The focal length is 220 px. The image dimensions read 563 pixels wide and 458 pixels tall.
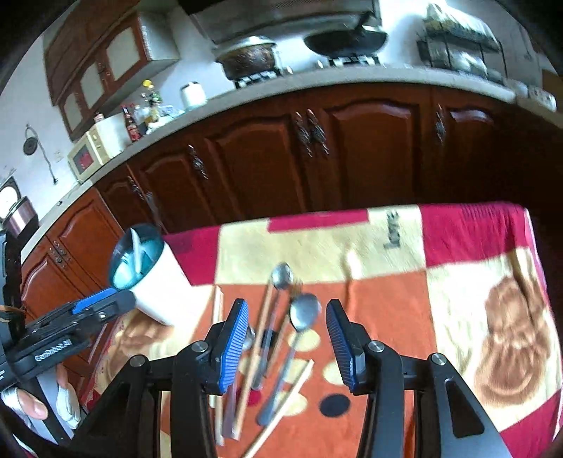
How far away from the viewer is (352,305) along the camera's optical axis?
27.1cm

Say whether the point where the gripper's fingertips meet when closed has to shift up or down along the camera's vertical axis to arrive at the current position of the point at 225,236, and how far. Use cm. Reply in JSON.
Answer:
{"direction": "up", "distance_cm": 6.2}

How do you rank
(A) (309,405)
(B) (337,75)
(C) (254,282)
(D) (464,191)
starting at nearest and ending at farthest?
(A) (309,405)
(C) (254,282)
(B) (337,75)
(D) (464,191)

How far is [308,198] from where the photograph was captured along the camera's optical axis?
77.4 cm

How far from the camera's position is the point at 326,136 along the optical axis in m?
0.596

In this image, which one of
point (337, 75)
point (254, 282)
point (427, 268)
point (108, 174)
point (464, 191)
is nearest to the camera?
point (427, 268)

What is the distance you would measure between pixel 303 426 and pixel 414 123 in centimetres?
75.8

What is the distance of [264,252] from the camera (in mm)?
354

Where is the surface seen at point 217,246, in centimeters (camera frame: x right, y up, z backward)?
(-12.1, 0.7, -38.3)

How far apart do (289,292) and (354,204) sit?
551 millimetres

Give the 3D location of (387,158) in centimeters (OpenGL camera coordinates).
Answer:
(33.6, 29.7, -59.9)

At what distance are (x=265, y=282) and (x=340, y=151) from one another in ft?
1.656

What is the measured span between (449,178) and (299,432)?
2.734ft

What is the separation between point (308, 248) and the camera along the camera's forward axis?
33.3cm

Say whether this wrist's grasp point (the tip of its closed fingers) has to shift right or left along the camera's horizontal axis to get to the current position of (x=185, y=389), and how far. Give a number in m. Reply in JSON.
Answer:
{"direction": "left", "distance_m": 0.032}

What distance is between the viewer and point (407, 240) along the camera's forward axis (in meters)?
0.284

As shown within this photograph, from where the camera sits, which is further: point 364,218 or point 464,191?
point 464,191

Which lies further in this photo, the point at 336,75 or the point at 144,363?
the point at 336,75

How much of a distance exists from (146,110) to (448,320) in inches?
57.07

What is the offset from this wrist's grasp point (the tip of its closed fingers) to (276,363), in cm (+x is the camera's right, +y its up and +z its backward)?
(-1.0, -10.2, -11.3)

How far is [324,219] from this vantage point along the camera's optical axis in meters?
0.333

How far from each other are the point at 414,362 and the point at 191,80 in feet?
4.878

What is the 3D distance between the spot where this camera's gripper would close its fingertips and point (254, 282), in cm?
22.4

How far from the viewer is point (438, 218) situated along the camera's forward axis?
0.888ft

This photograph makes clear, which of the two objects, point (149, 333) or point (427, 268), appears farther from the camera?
point (149, 333)

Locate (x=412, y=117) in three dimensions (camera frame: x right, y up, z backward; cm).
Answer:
(38.9, 40.2, -48.0)

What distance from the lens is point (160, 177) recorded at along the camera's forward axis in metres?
0.792
